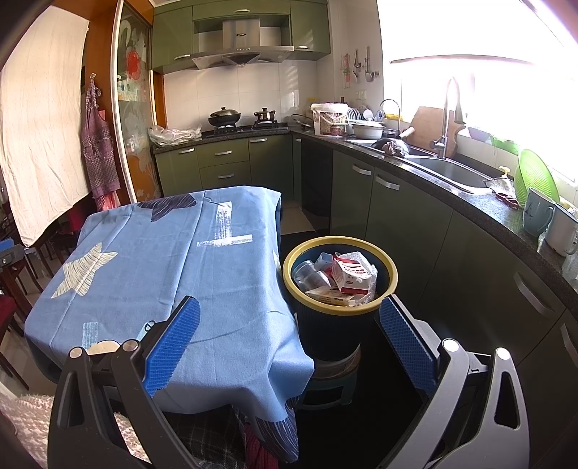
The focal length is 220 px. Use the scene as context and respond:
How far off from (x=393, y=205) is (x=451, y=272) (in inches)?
12.78

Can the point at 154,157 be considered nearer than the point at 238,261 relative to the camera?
No

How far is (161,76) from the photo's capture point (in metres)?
1.609

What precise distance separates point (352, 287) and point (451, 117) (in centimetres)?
104.6

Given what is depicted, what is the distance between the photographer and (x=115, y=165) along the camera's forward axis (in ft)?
3.646

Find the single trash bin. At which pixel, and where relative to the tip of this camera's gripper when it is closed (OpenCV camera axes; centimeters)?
(340, 289), offset (9.1, 5.2, 24.6)

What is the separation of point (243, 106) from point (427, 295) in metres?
2.351

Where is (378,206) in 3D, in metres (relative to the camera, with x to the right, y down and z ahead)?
(0.359, -0.127, 0.820)

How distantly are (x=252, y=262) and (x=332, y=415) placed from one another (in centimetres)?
72.4

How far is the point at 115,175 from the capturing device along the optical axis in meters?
1.137

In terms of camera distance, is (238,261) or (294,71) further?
(294,71)

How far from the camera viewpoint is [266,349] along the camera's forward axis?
24.5 cm

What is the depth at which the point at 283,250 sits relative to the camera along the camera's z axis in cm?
157.9

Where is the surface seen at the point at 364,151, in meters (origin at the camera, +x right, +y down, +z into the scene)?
(0.328, -0.367, 0.852)

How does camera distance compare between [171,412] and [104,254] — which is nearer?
[171,412]

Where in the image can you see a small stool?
[336,382]

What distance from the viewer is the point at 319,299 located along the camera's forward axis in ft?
1.300

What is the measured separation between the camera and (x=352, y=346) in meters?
0.478

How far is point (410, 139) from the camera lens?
1.066 m
